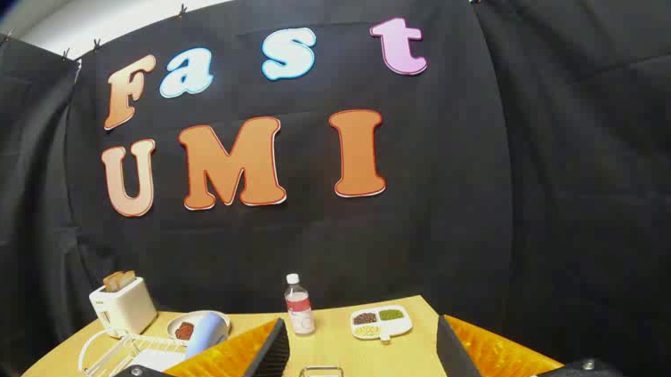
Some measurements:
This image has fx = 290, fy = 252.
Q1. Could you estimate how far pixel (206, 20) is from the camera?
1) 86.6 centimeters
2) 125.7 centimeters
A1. 1

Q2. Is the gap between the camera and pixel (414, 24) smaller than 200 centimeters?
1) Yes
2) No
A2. 1

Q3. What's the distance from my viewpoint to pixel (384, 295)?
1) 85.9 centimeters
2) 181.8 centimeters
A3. 1

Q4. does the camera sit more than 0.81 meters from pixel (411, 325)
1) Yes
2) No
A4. 2

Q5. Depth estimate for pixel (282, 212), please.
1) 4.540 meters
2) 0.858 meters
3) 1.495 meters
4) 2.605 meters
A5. 2

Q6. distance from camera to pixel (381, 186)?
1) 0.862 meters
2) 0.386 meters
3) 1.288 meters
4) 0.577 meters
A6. 1

